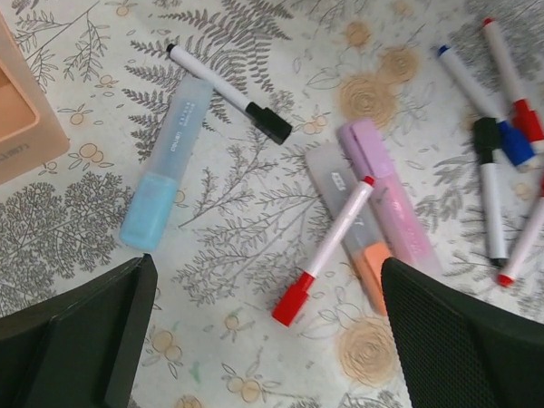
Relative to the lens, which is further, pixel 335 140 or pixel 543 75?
pixel 543 75

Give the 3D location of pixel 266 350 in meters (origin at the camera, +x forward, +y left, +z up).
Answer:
(0.238, 0.004, -0.090)

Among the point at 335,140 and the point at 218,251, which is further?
the point at 335,140

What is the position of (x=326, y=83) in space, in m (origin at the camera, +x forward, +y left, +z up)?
(0.285, -0.040, 0.087)

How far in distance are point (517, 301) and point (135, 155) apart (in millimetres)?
275

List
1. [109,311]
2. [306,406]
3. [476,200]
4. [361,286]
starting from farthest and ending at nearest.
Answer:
[476,200] → [361,286] → [306,406] → [109,311]

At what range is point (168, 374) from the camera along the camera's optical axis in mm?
230

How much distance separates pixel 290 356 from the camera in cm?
23.9

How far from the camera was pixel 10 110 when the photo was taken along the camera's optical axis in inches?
10.08

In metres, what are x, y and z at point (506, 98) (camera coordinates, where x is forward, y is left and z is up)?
(0.296, -0.178, 0.080)

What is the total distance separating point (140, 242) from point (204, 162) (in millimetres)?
68

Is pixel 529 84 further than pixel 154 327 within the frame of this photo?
Yes

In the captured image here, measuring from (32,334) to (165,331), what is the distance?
17.1cm

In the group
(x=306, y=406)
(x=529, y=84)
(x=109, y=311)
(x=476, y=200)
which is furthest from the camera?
(x=529, y=84)

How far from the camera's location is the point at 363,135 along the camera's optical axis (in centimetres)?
25.9

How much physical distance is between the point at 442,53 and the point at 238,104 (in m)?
0.16

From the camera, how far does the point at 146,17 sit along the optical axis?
284 millimetres

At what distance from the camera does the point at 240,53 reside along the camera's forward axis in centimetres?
28.4

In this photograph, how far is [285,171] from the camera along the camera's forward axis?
0.27 meters

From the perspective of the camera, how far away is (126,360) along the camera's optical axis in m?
0.12

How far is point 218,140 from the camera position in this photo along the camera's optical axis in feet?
0.88

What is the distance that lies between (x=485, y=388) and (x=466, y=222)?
0.22 metres

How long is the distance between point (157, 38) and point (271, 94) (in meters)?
0.09
